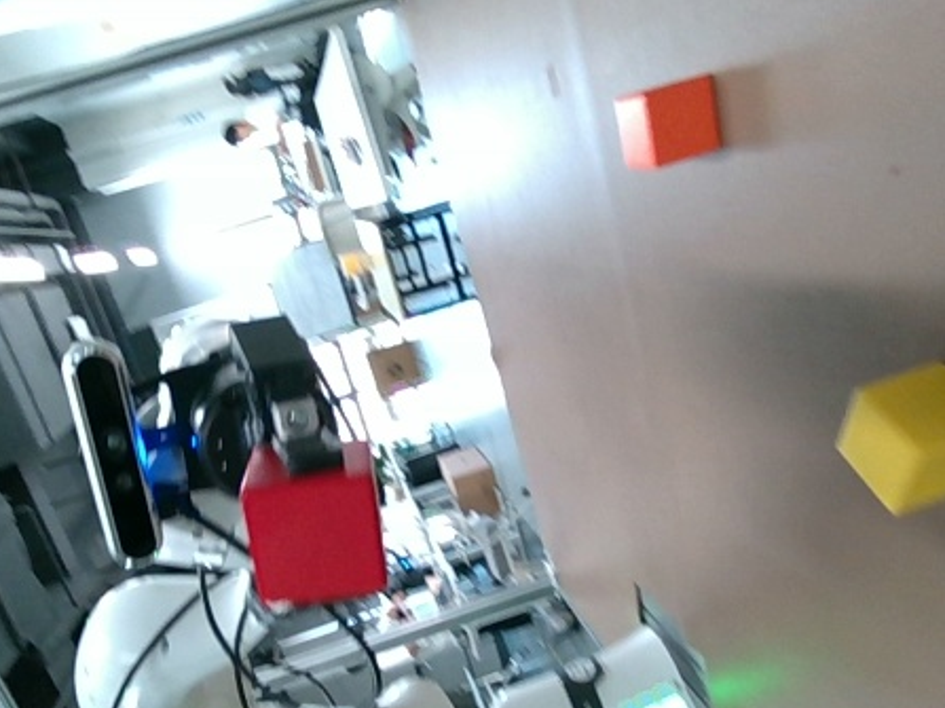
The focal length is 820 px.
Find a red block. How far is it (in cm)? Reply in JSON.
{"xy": [666, 125], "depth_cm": 55.1}
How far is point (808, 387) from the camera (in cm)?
55.5
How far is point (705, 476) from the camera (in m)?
0.779
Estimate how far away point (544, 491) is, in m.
1.548
